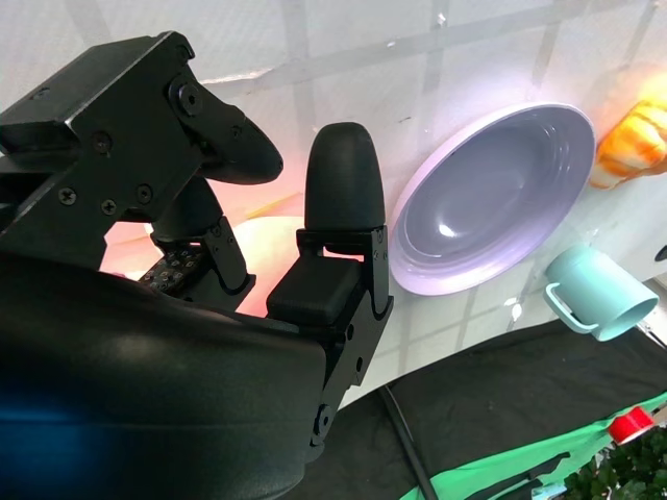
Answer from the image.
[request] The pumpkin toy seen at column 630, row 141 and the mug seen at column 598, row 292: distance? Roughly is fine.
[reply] Somewhere around 18 cm.
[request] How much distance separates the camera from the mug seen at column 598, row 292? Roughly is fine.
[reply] I'd say 44 cm.
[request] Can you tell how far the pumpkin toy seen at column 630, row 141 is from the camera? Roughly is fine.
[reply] Roughly 34 cm from the viewpoint.
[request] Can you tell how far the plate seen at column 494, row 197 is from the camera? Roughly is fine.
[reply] 37 cm from the camera.
